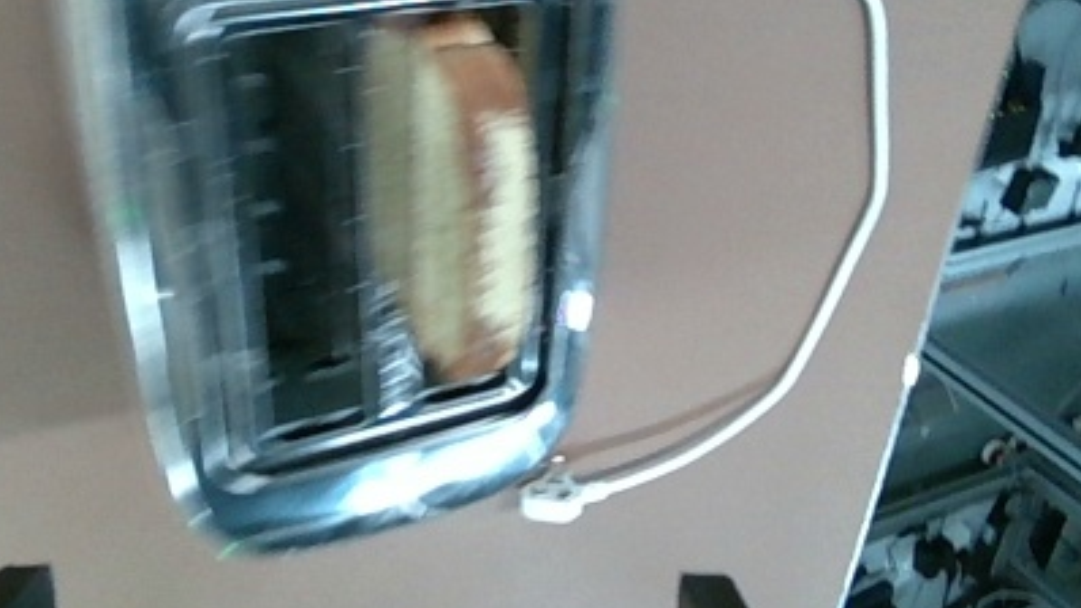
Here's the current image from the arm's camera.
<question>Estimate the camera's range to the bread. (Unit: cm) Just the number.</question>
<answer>27.8</answer>
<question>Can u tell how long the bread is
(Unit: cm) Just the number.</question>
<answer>10.6</answer>
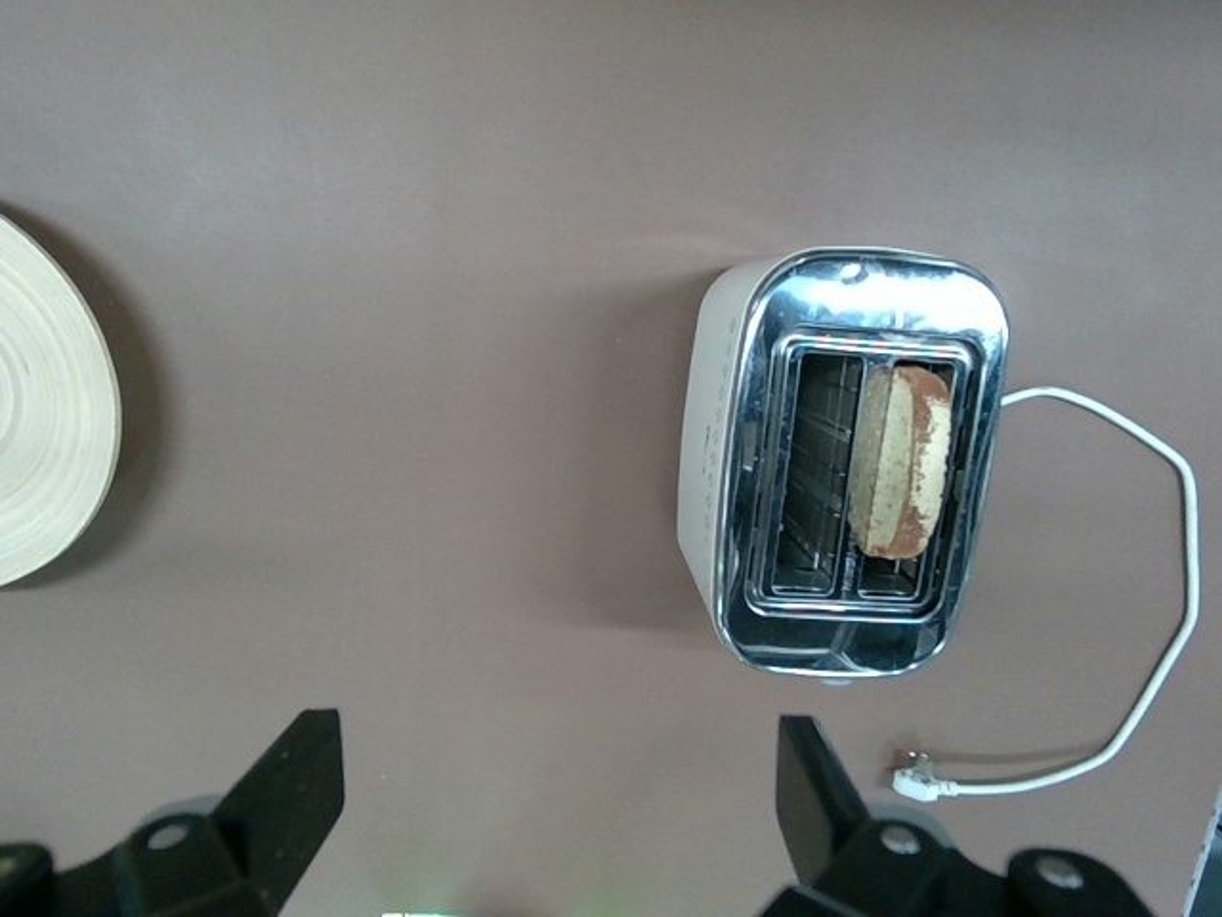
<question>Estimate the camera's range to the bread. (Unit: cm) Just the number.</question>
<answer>38.3</answer>
